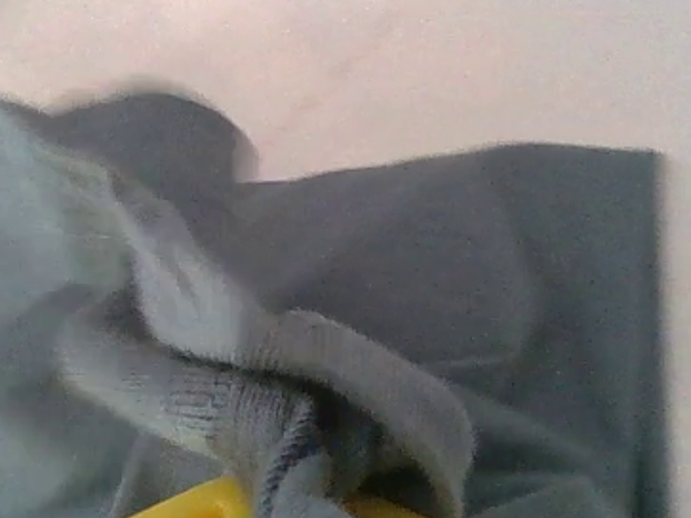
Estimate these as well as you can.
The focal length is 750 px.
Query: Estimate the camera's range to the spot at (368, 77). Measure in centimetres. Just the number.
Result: 26.4
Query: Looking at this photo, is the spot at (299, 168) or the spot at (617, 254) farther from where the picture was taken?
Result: spot at (299, 168)
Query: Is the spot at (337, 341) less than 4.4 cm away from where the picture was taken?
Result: no
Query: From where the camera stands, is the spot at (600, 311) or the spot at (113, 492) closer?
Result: spot at (113, 492)
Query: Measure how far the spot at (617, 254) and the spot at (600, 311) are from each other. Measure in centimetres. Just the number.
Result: 1.6
